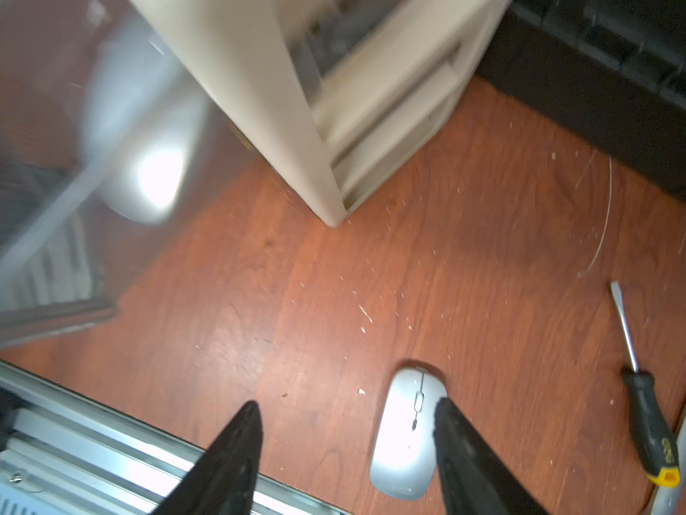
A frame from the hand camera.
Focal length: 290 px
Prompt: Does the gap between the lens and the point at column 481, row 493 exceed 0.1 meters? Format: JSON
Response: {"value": false}

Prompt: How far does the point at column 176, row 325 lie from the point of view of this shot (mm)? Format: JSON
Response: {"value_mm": 310}

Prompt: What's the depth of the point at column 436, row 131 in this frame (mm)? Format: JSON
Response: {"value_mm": 285}

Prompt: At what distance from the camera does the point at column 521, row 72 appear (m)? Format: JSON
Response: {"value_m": 0.241}

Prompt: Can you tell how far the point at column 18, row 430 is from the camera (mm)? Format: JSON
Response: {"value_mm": 321}

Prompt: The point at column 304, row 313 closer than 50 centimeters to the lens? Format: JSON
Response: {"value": true}

